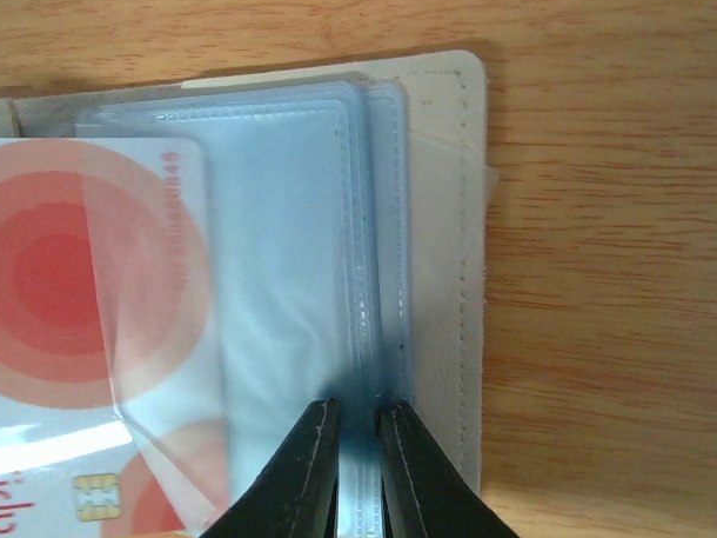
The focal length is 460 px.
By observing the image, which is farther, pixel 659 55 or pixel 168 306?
pixel 168 306

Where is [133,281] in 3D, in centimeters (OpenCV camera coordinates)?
(-4.6, 0.3, 9.3)

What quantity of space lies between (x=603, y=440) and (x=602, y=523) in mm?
19

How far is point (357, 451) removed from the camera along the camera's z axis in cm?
9.5

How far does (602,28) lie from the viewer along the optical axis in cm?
7.2

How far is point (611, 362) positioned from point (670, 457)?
0.86 inches

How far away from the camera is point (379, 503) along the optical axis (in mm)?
96

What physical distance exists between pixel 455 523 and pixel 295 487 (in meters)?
0.02

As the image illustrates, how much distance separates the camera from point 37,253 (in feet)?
0.30

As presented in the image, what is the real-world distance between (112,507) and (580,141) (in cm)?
12.1

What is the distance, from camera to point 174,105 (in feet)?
0.29

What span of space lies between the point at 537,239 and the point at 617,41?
0.111 feet

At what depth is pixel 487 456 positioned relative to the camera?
97mm

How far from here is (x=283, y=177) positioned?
3.31 inches

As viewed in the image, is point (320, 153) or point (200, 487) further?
point (200, 487)

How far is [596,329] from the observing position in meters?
0.08

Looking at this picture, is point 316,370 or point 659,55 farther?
point 316,370

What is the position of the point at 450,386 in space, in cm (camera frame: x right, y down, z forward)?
(1.8, 2.3, 9.0)

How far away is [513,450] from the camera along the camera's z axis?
0.310ft

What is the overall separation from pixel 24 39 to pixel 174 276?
0.07m

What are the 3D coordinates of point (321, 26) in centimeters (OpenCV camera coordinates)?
(-0.7, -4.4, 8.4)
